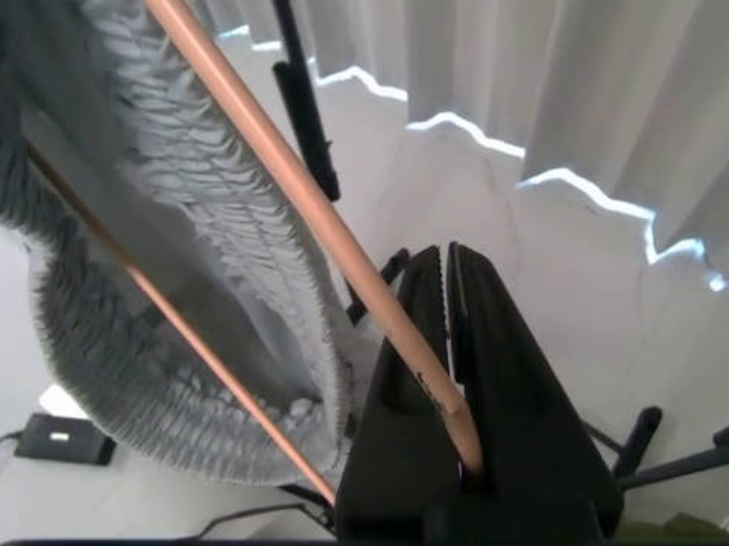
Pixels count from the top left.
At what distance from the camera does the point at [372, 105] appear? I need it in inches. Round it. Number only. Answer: 64
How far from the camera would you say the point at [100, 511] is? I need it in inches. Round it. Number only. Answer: 43
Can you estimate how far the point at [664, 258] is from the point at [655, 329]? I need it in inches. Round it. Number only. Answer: 8
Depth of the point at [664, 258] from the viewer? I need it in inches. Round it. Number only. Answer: 48
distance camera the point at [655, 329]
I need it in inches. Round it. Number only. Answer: 45
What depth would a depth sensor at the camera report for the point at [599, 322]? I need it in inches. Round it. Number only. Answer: 47
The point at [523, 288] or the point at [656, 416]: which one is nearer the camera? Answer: point at [656, 416]
